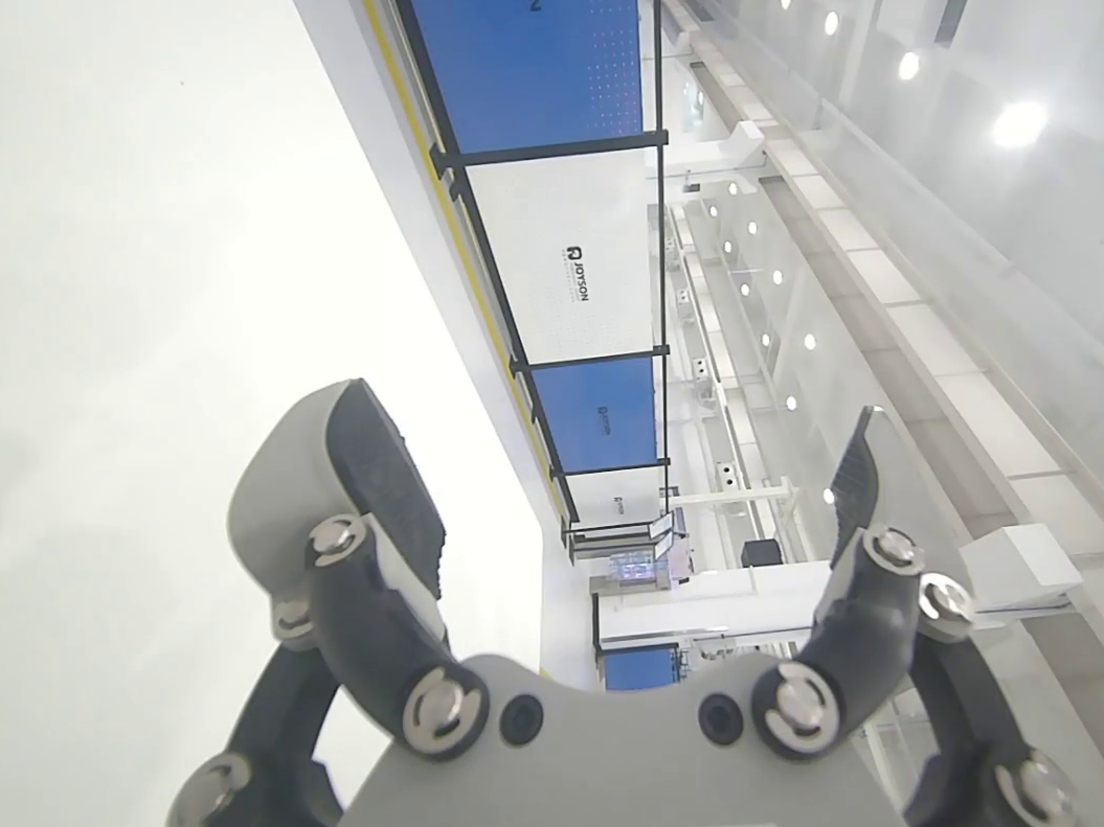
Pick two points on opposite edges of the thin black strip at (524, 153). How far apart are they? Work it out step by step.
Actual size ≈ 111.8 cm
Edges: (444, 163), (668, 137)
Size in the image = √((668 − 444)² + (163 − 137)²) = 226 px
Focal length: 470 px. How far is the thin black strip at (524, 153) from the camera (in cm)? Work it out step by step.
Depth = focal length × actual size / size in the image = 470 × 111.8 / 226 = 232.5 cm
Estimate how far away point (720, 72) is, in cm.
731.6
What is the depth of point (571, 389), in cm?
332.7
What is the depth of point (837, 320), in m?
5.67
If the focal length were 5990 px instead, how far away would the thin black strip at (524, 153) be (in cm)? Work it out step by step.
Depth = focal length × actual size / size in the image = 5990 × 111.8 / 226 = 2963.2 cm
